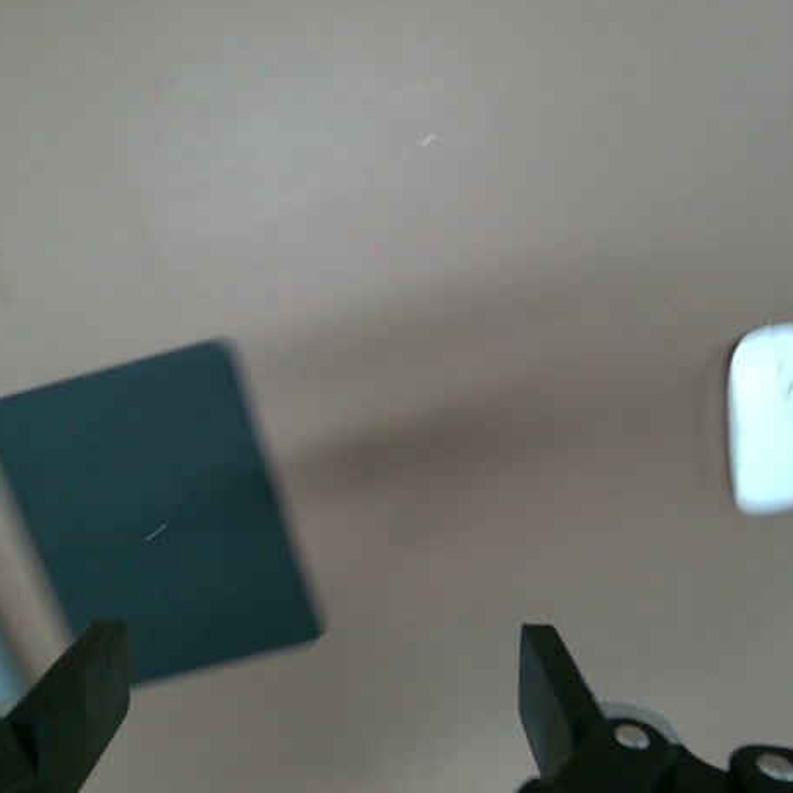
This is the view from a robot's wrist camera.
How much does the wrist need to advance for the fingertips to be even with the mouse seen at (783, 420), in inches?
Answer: 9.5in
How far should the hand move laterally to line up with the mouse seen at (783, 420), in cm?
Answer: 26.4cm to the right
